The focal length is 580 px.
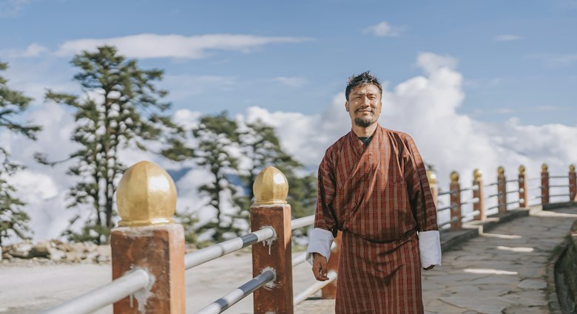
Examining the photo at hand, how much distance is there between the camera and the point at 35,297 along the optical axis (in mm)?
8938

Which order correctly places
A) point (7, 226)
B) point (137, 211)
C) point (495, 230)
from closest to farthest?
point (137, 211) < point (495, 230) < point (7, 226)

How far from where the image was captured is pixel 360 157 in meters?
3.19

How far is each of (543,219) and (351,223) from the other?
40.5 feet

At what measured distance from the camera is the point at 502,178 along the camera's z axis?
570 inches

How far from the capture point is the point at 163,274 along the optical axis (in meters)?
2.08

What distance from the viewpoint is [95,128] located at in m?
20.0

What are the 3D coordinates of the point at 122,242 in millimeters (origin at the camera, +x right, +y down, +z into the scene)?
(-603, 311, 2098)

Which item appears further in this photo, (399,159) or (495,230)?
(495,230)

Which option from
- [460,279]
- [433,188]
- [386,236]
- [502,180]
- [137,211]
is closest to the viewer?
[137,211]

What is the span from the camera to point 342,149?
10.8ft

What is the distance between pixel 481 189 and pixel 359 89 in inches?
392

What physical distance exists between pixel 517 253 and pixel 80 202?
52.1 feet

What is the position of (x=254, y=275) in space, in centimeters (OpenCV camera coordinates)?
(-22, 78, 379)

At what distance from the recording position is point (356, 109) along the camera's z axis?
322cm

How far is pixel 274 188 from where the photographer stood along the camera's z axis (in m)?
3.76

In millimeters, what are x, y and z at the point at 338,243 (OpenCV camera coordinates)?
(455, 788, 5266)

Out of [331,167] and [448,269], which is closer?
[331,167]

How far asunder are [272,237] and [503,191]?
468 inches

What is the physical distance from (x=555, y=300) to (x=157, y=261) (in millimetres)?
4999

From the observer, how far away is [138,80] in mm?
21125

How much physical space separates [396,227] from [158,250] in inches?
59.1

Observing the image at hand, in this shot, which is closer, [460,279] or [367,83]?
[367,83]
